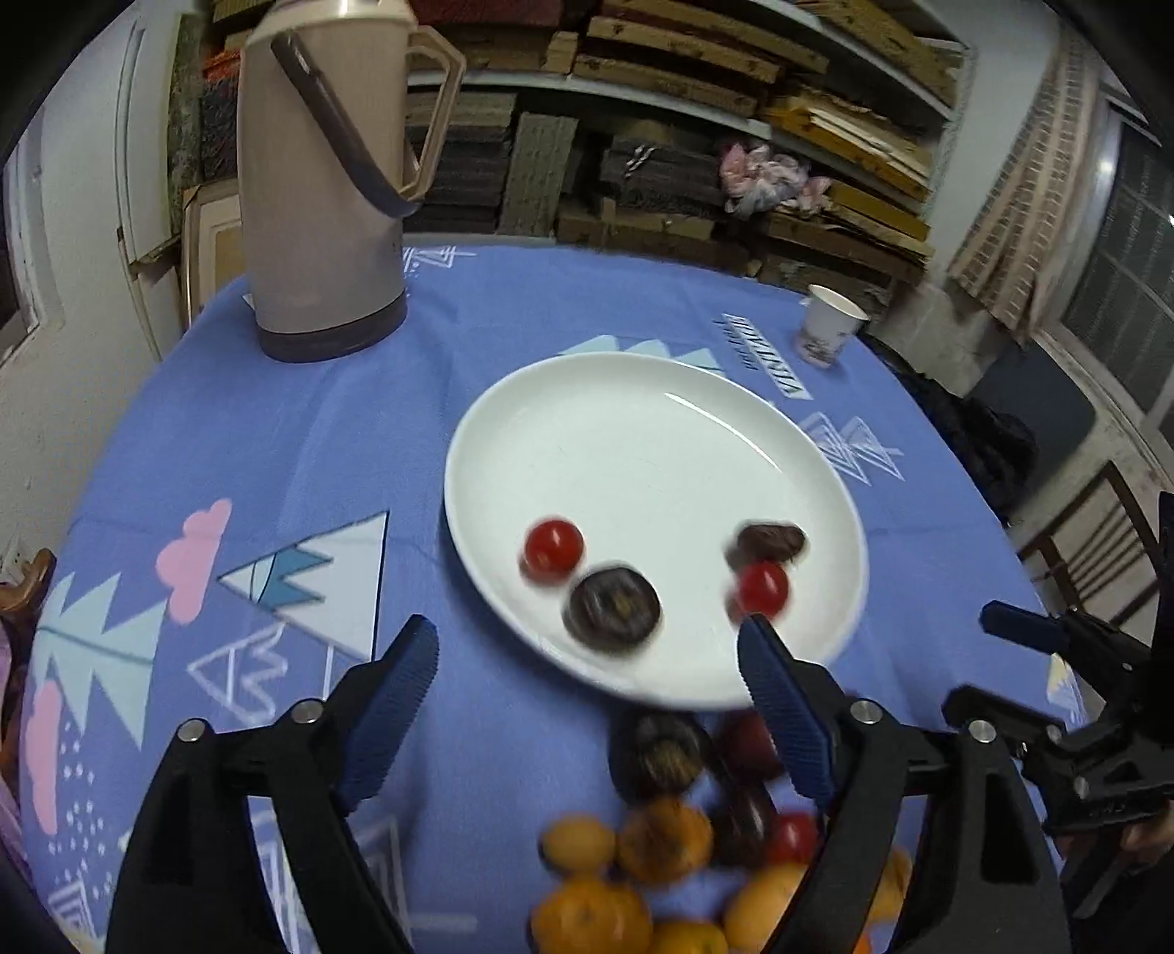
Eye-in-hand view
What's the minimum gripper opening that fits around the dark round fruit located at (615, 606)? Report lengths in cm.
That'd be about 4.1 cm.
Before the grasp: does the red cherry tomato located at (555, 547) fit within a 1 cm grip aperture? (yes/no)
No.
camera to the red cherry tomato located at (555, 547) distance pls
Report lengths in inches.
It's 8.3 in away.
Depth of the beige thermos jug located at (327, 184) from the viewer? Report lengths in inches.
Close to 9.0 in.
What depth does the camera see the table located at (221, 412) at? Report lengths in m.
The table located at (221, 412) sits about 0.270 m away.
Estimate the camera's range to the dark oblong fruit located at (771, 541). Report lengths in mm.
239 mm.
